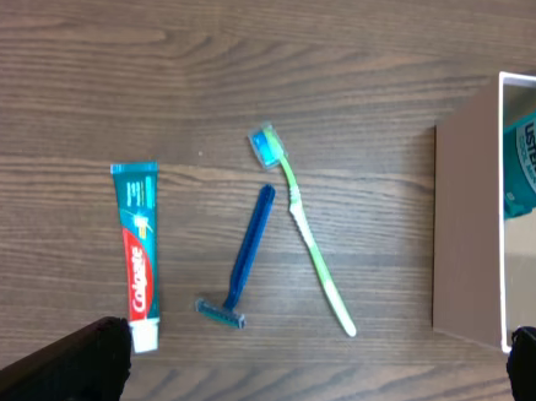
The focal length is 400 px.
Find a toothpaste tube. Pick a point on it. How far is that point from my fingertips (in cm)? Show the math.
Where the fingertips would meet: at (313, 340), depth ≈ 9.5 cm
Toothpaste tube: at (135, 175), depth ≈ 31.6 cm
Ahead = object depth - fingertip depth = 31.6 - 9.5 = 22.1 cm
Right of the fingertips ≈ -14.4 cm
Down from the fingertips ≈ -5.3 cm
Straight-line distance = √(ahead² + right² + down²) = √(22.1² + (-14.4)² + (-5.3)²) = 26.9 cm
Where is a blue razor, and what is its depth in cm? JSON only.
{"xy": [222, 314], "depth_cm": 30.9}
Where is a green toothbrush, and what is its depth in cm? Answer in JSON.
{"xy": [265, 142], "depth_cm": 33.3}
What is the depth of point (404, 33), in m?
0.39
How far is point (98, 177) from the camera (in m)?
0.32
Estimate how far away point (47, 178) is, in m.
0.31
